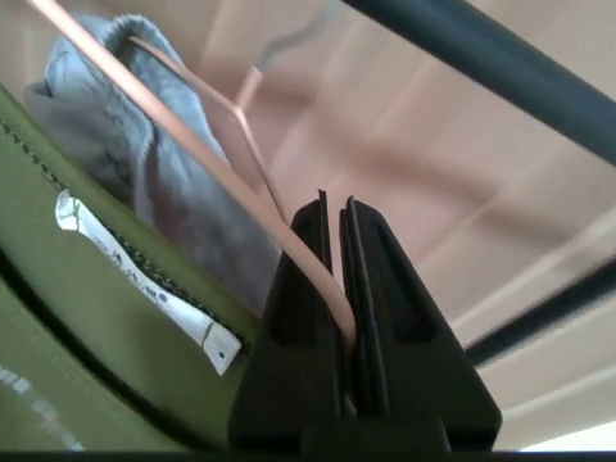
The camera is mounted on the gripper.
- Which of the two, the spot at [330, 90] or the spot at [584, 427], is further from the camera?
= spot at [584, 427]
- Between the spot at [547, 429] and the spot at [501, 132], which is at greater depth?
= spot at [547, 429]
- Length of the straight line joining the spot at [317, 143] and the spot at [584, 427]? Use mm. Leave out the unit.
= 1170
